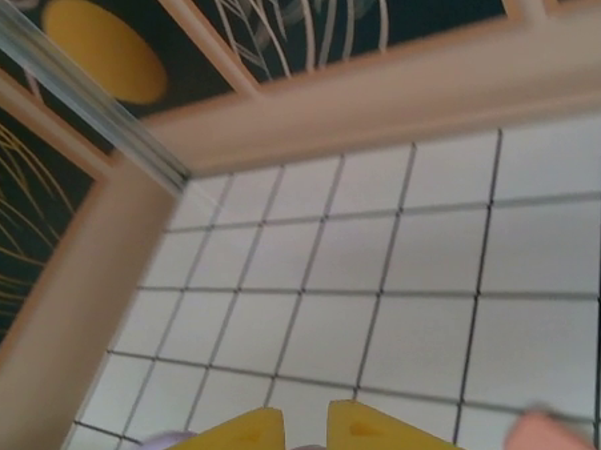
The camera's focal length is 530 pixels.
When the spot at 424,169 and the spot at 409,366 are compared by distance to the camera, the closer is the spot at 409,366.
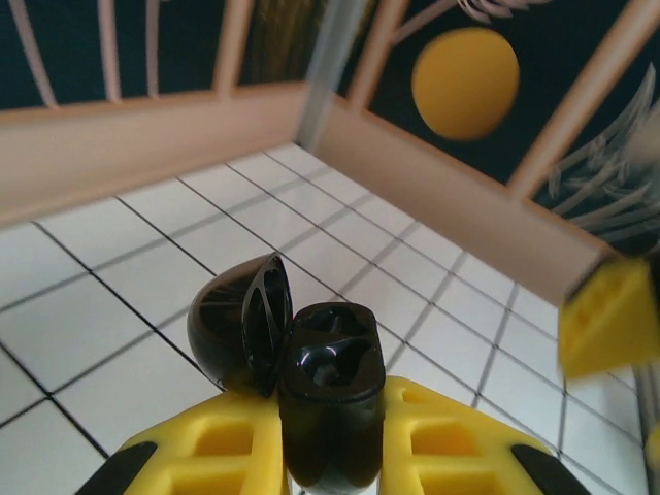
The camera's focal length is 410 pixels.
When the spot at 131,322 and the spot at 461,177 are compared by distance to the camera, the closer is the spot at 131,322.
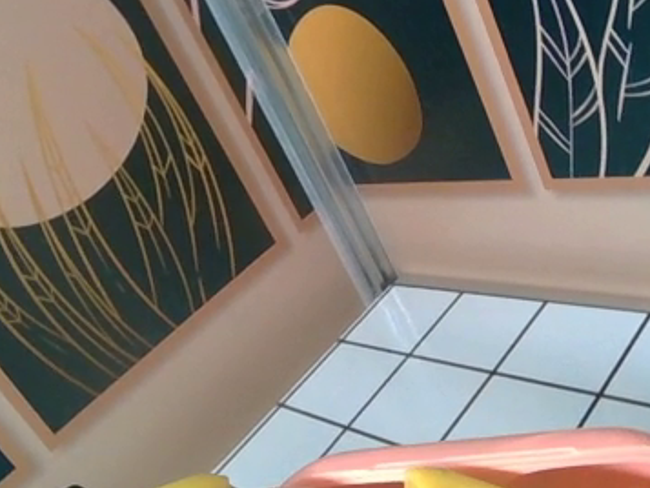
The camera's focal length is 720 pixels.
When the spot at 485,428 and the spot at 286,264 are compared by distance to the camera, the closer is the spot at 485,428.
